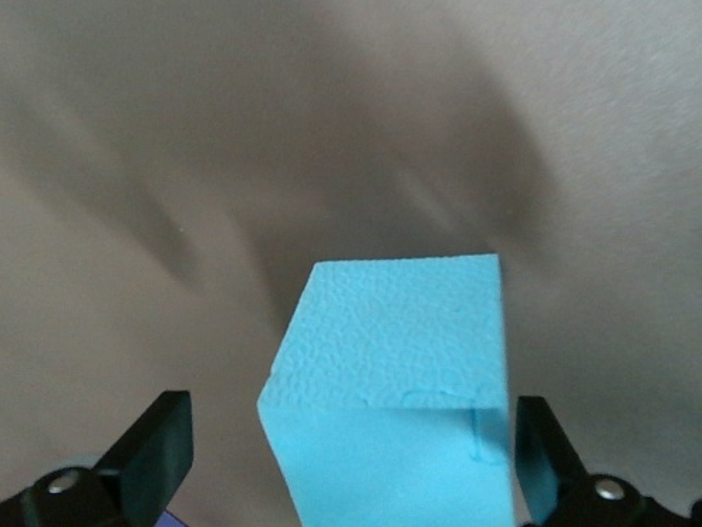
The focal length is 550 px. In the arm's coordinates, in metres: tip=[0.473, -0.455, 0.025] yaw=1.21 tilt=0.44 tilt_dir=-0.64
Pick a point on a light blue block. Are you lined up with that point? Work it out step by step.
Light blue block: pixel (382, 401)
Going straight down, the gripper lands at: (355, 423)
Gap right in the picture ≈ 0.012 m
Gap up in the picture ≈ 0.037 m
Picture right, in the arm's axes = (cos(yaw), sin(yaw)) = (cos(1.21), sin(1.21)) = (0.353, 0.936)
Picture up, in the arm's axes = (-sin(yaw), cos(yaw)) = (-0.936, 0.353)
Move = gap right × picture right + gap up × picture up = 0.012 × (0.353, 0.936) + 0.037 × (-0.936, 0.353) = (-0.030, 0.024) m
Target = tip + move = (0.473, -0.455) + (-0.030, 0.024) = (0.443, -0.431) m
Distance to move = √((-0.030)² + 0.024²) = 0.038 m
Lined up (within 0.02 m)? 0.038 ≥ 0.02, so no
